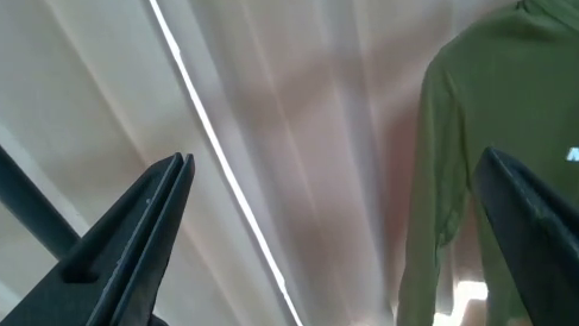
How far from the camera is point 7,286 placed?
0.611 m

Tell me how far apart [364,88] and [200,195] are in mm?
310

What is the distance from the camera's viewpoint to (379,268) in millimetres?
870

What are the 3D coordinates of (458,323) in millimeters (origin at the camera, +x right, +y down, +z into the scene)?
(489, 464, 1075)

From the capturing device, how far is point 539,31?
44.8 cm

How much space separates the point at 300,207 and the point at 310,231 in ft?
0.251

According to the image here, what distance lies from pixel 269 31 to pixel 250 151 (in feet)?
0.591

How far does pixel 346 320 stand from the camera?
39.78 inches

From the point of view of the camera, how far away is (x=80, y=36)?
456 millimetres

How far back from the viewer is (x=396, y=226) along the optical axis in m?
0.811

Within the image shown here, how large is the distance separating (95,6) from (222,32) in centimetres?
14.2

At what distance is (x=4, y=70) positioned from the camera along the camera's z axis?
438 millimetres

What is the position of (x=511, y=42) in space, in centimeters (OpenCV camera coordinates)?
(27.5, -15.0, 47.2)

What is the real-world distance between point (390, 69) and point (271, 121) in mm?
200

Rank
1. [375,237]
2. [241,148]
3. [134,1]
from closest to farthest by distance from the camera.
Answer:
[134,1] < [241,148] < [375,237]

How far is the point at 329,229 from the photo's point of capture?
2.521 ft

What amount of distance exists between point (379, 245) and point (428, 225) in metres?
0.214

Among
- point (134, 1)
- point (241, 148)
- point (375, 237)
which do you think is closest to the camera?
point (134, 1)

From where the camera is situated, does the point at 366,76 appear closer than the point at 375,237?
Yes

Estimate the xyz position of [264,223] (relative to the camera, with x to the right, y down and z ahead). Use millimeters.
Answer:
(-46, 108, 690)

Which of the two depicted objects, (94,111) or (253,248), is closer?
(94,111)

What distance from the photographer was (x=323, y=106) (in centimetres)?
59.7

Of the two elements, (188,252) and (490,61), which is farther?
(188,252)
